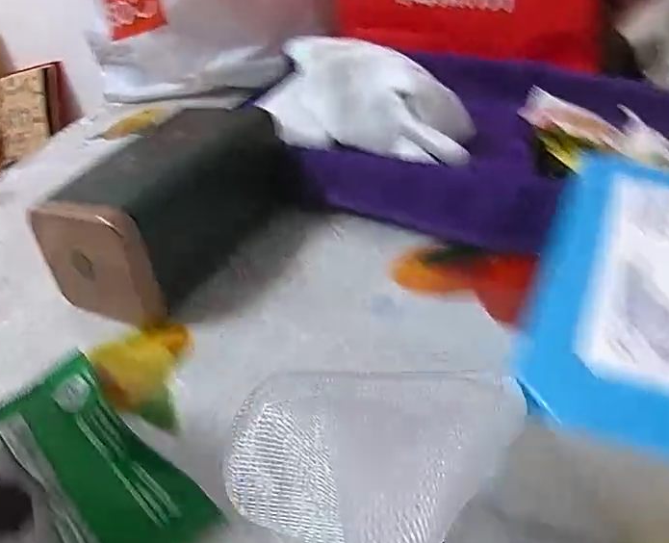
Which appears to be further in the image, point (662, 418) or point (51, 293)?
point (51, 293)

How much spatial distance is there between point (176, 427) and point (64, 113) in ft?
2.835

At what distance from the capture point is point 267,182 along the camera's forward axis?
0.327 meters

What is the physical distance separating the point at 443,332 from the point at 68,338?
18.7 centimetres

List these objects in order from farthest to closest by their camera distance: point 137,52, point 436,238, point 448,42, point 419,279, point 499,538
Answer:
1. point 137,52
2. point 448,42
3. point 436,238
4. point 419,279
5. point 499,538

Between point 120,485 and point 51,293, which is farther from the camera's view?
point 51,293

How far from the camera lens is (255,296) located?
28.6 centimetres

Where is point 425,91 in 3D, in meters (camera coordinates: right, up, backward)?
(0.053, 0.112, -0.350)

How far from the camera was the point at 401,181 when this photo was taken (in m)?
0.301

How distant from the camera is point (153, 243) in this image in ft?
0.856

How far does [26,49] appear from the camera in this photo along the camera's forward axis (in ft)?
2.855

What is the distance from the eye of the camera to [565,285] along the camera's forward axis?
17.4cm

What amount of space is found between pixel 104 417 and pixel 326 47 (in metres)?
0.275

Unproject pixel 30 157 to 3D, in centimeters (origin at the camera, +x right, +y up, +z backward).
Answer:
(-30.2, 12.8, -53.4)

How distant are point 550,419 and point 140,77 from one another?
0.556 meters

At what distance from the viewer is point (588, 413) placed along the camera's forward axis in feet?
0.446

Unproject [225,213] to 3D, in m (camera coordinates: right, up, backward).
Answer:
(-0.056, 0.031, -0.302)

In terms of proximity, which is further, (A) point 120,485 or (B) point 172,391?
(B) point 172,391

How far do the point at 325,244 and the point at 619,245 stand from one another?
0.163m

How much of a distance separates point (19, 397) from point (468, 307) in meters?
0.211

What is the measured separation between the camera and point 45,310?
308 millimetres

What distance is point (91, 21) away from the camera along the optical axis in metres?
0.549

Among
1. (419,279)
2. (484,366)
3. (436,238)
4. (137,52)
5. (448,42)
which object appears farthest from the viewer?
(137,52)
